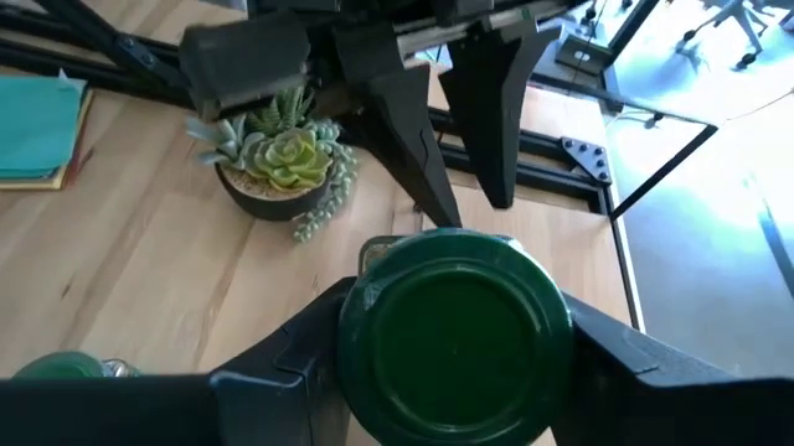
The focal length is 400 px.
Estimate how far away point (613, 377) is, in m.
0.062
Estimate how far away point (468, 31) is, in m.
0.168
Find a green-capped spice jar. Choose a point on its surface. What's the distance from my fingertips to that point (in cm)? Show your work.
Where the fingertips would meet: pixel (443, 291), depth ~ 10.9 cm
Green-capped spice jar: pixel (455, 328), depth ~ 7.2 cm
Ahead = object depth - fingertip depth = 7.2 - 10.9 = -3.7 cm
Right of the fingertips ~ -0.1 cm
Down from the fingertips ~ 0.0 cm
Straight-line distance = sqrt(ahead**2 + right**2 + down**2) = sqrt((-3.7)**2 + (-0.1)**2 + 0.0**2) = 3.7 cm
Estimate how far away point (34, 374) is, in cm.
19.3
